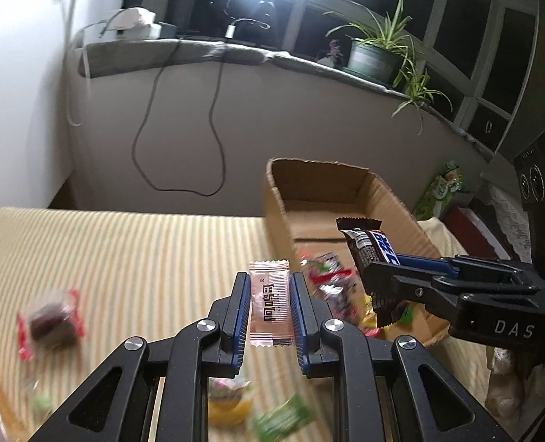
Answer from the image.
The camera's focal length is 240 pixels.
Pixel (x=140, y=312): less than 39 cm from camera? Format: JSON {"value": true}
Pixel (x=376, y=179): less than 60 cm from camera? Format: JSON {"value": true}
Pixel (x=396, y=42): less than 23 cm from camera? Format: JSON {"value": false}
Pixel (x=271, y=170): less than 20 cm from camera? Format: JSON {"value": false}
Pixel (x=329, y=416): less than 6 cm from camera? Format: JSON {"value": false}
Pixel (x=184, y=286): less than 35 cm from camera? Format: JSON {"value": true}
